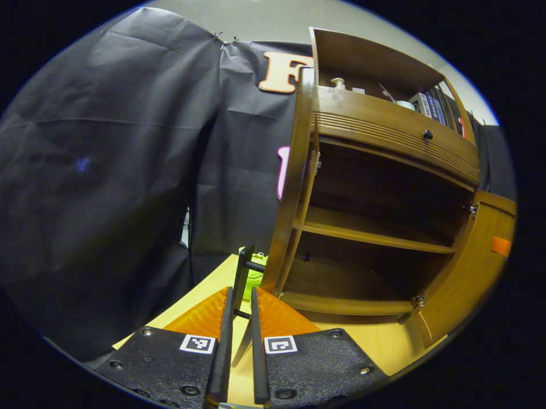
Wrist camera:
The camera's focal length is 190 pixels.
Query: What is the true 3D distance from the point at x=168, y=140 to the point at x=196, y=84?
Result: 29.8 cm
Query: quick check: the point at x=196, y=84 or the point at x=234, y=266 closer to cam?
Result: the point at x=196, y=84
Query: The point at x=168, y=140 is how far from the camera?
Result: 45.4 cm
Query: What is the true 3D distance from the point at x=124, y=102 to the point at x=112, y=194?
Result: 29.5 cm
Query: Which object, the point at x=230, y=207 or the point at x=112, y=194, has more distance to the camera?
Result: the point at x=230, y=207
